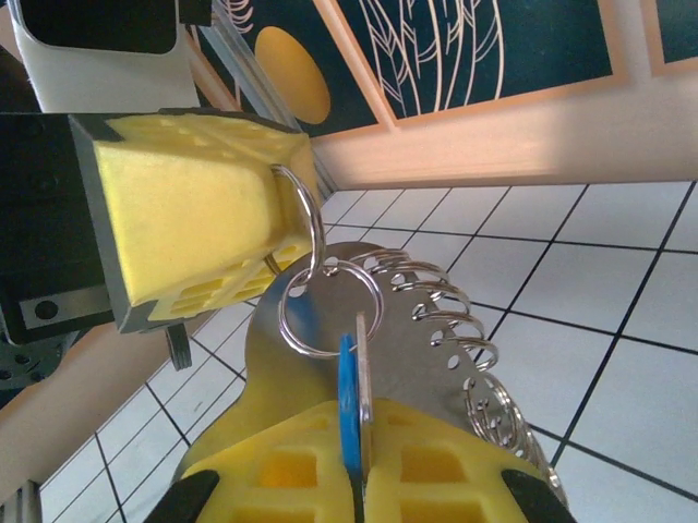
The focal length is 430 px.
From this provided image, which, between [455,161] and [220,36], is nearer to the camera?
[455,161]

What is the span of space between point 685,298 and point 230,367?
0.524 metres

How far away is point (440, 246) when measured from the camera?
0.559m

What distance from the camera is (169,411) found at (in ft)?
1.989

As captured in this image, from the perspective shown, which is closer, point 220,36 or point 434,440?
point 434,440

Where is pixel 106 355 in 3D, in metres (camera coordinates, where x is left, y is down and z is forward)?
(0.401, 0.149, 0.708)

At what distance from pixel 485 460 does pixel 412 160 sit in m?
0.679

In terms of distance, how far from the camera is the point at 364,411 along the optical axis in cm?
6.3

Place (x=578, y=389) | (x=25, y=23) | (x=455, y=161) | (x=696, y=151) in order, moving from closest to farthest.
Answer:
1. (x=25, y=23)
2. (x=578, y=389)
3. (x=696, y=151)
4. (x=455, y=161)

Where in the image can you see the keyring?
(313,208)

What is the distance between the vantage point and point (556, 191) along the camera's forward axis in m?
0.515

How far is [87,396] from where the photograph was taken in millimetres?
699

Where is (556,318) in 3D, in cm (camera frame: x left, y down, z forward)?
(-18.7, 4.7, 38.5)

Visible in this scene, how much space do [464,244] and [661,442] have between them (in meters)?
0.302

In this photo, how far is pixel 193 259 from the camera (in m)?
0.085

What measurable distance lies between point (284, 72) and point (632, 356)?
682 millimetres

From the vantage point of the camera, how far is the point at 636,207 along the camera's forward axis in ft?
1.415

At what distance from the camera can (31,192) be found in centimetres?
11.9
